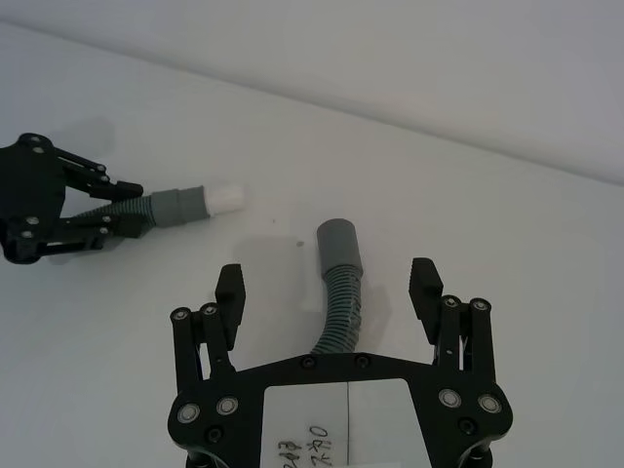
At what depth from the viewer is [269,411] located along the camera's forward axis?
0.102 meters

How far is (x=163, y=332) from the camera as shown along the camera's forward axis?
8.65 inches

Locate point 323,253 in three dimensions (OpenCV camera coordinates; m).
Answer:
(0.005, 0.012, 0.228)

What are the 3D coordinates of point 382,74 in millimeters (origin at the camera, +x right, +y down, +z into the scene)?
(54, -126, 303)

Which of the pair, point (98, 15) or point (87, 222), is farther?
point (98, 15)

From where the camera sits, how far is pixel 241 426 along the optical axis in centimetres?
9.9

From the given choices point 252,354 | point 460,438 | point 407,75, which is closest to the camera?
point 460,438

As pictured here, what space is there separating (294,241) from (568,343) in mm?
177

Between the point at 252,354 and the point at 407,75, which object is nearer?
the point at 252,354

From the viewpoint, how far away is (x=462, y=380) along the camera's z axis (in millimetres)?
110

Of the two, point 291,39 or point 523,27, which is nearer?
point 523,27

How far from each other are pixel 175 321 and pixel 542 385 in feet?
0.644

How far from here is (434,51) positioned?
0.903ft

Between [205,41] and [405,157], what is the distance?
0.203m

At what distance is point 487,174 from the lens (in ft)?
0.970

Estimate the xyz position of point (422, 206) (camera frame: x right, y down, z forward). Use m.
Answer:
(0.078, -0.020, 0.276)

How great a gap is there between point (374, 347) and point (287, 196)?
122mm

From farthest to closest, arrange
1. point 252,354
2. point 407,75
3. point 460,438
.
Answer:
point 407,75 → point 252,354 → point 460,438

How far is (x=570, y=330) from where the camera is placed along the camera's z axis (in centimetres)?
22.9

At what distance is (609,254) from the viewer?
258mm

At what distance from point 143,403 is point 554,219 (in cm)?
29.0

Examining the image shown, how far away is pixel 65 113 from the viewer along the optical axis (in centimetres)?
32.2

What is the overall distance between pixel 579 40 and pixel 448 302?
8.16 inches
